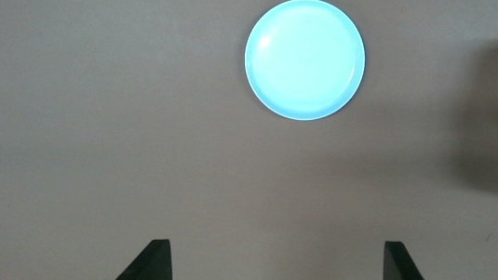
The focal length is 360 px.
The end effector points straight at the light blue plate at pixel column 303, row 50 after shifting 1.6 cm right and 14.3 cm up.
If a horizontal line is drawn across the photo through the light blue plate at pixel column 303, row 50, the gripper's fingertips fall below it.
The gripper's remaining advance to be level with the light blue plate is 41.8 cm.
